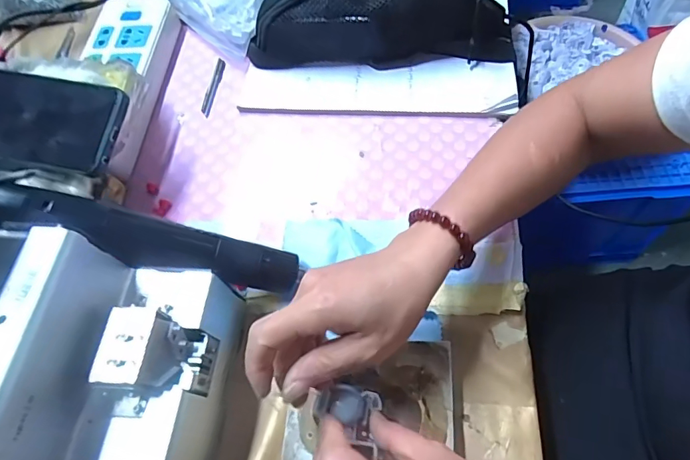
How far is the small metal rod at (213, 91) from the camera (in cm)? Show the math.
Edge pixels: (222, 60), (203, 115)
Actual size ≈ 6.4 cm
Size in the image = √((222 - 203)² + (115 - 60)²) = 58 px
Focal length ≈ 450 px
Distance from the camera = focal length · actual size / size in the image = 450 · 6.4 / 58 = 49.7 cm
